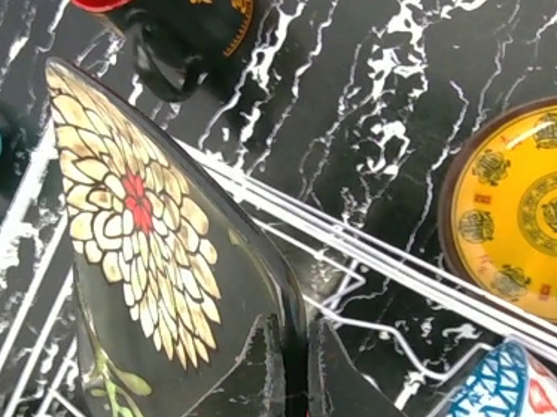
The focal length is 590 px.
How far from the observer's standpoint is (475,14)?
41.8 cm

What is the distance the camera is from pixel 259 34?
497 mm

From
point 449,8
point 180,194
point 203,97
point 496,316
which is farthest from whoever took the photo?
point 203,97

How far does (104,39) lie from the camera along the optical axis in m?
0.576

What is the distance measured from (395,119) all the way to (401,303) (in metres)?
0.133

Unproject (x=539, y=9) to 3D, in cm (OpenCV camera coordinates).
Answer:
(17.8, -13.5, 39.9)

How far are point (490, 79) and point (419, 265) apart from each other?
0.138 metres

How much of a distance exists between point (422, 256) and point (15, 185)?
0.412 metres

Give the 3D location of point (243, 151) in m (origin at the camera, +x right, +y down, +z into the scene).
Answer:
(-0.028, -0.046, 0.481)

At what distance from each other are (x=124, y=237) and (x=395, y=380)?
0.251 meters

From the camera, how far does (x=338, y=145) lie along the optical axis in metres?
0.444

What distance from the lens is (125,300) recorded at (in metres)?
0.211

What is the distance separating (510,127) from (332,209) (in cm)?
13.6

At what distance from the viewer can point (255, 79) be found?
19.27 inches

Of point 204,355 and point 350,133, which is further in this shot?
point 350,133

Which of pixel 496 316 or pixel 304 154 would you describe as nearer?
pixel 496 316

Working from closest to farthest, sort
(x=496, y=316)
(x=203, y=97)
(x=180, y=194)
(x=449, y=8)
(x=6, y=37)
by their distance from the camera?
(x=180, y=194) < (x=496, y=316) < (x=449, y=8) < (x=203, y=97) < (x=6, y=37)

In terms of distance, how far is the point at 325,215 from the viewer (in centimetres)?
43.6

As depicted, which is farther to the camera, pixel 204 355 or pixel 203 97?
pixel 203 97

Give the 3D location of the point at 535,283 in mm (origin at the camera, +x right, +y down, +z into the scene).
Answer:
(163, 47, 359)

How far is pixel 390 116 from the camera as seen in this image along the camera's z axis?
43.0 centimetres

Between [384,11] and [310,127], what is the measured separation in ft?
0.340

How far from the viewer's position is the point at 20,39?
0.631m
